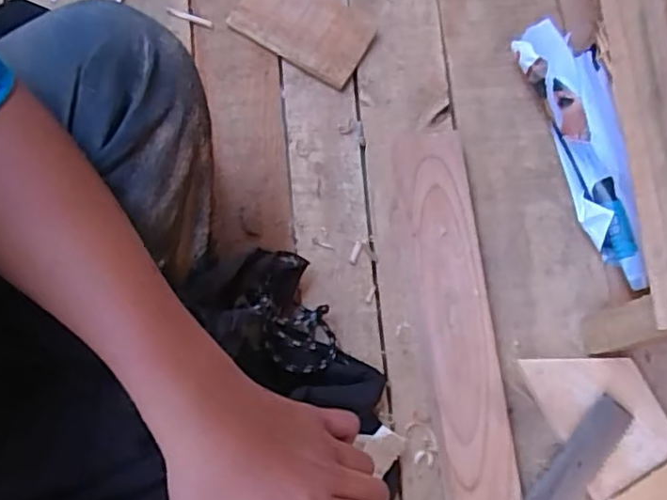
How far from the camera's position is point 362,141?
0.62 m

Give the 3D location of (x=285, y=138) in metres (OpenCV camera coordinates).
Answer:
(-0.047, -0.108, 0.616)

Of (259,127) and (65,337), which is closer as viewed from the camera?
(65,337)

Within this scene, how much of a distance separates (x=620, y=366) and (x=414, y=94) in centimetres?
31.7

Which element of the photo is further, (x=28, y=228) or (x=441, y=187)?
(x=441, y=187)

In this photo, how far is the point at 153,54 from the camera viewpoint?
402mm

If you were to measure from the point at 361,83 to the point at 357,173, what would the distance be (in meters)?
0.09

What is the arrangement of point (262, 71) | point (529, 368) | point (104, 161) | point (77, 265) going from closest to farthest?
point (77, 265), point (104, 161), point (529, 368), point (262, 71)

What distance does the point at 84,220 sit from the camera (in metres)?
0.33

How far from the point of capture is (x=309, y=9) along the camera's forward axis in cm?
62.8

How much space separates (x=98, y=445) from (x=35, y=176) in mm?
184

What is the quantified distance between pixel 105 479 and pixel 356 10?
1.568 feet

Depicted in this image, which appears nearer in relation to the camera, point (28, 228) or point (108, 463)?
point (28, 228)

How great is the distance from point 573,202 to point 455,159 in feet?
0.39

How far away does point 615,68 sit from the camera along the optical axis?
1.509ft

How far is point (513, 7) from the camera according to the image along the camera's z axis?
64.1 cm

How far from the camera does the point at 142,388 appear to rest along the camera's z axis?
0.32 m

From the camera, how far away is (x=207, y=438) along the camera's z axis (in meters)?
0.32

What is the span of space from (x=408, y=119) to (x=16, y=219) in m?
0.39

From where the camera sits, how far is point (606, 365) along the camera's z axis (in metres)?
0.56

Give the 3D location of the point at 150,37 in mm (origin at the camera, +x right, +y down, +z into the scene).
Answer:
(-116, -135, 403)

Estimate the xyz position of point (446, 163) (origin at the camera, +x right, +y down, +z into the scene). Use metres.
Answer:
(0.103, -0.079, 0.578)

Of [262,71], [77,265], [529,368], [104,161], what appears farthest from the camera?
[262,71]
